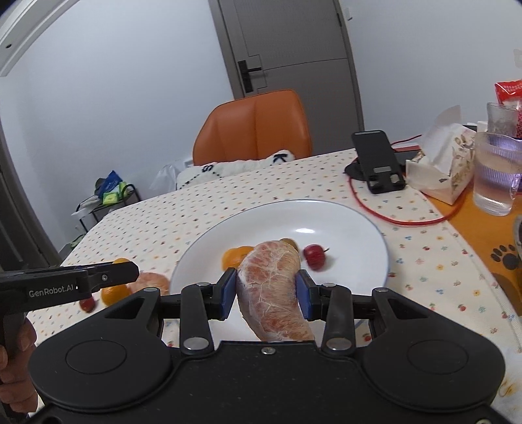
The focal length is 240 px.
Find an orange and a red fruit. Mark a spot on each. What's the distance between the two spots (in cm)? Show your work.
Orange: pixel (111, 295), depth ≈ 24.0 cm
Red fruit: pixel (314, 253), depth ≈ 23.2 cm
Difference in the image plane ≈ 24.3 cm
Depth difference = 24.0 − 23.2 = 0.8 cm
Straight-line distance = √(difference in the image plane² + depth difference²) = √(24.3² + 0.8²) = 24.3 cm
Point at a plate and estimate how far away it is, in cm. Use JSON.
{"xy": [356, 264], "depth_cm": 21.5}
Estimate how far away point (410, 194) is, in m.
0.316
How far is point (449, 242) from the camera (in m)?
0.213
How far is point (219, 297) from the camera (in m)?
0.098
